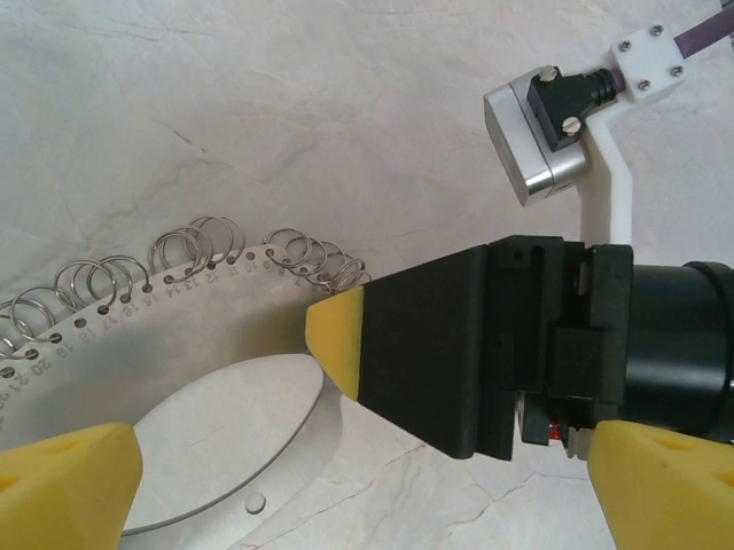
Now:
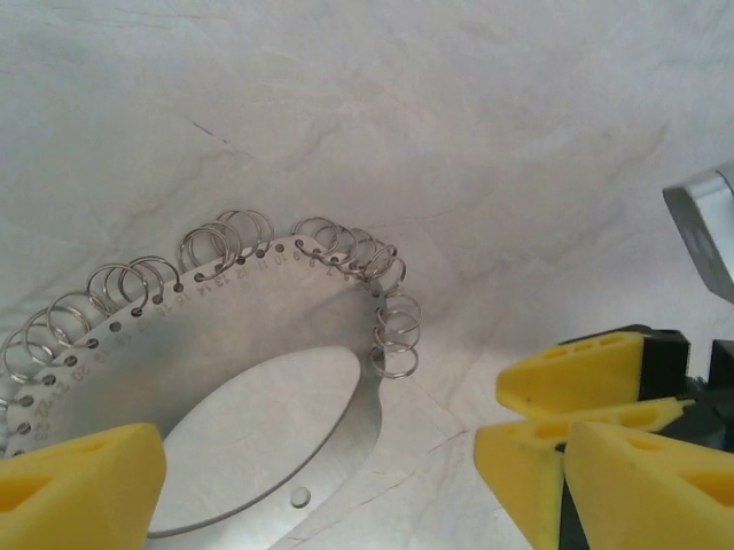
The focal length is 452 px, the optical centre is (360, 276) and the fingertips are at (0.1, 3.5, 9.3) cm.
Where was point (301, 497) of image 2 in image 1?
[256, 504]
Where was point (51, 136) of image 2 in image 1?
[31, 135]
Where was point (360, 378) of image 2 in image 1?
[323, 387]
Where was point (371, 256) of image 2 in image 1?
[339, 268]
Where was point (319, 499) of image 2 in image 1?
[274, 506]
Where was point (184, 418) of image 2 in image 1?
[143, 418]
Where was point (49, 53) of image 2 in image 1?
[36, 55]
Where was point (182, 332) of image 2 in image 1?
[148, 332]
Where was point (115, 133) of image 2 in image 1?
[95, 136]
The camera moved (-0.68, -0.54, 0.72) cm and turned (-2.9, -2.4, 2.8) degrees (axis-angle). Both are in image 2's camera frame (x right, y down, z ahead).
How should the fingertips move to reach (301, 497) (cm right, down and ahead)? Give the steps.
In image 1: (256, 504)
Lens distortion: small
Corrected for the turn = (256, 504) rotated by (2.9, 2.4, -2.8) degrees = (288, 478)
Shift in y = 478 − 497 = -19 px
Pixels from centre = 478 − 276 = 202 px
Depth = (focal length × move down − pixels from centre × move ahead) / shift = (452 × (-0.54) − 202 × 0.72) / (-19) = (-244.08 − 145.44) / (-19) = -389.52 / (-19) = 20.5 cm
Right of the camera = (x − centre x) × depth / focal length = (301 − 360) × 20.5 / 452 = -2.7 cm
Down from the camera = (y − centre y) × depth / focal length = (497 − 276) × 20.5 / 452 = 10.0 cm
From the fingertips = (right, down, depth) − fingertips = (-2.7, 10.0, 20.5) − (0.1, 3.5, 9.3) = (-2.8, 6.5, 11.2) cm
If I closed now, would that point be between the fingertips? no
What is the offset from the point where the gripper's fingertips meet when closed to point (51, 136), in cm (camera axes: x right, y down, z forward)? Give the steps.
In image 1: (31, 135)
Lens distortion: small
Corrected for the turn = (31, 135) rotated by (2.9, 2.4, -2.8) degrees = (47, 130)
Shift in y = 130 − 136 = -6 px, too small to triangulate
Estimated depth ≈ 18.6 cm
Right of the camera ≈ -12.9 cm
Down from the camera ≈ -5.8 cm
From the fingertips = (right, down, depth) − fingertips = (-12.9, -5.8, 18.6) − (0.1, 3.5, 9.3) = (-13.0, -9.3, 9.3) cm
If I closed now, would that point be between the fingertips? no
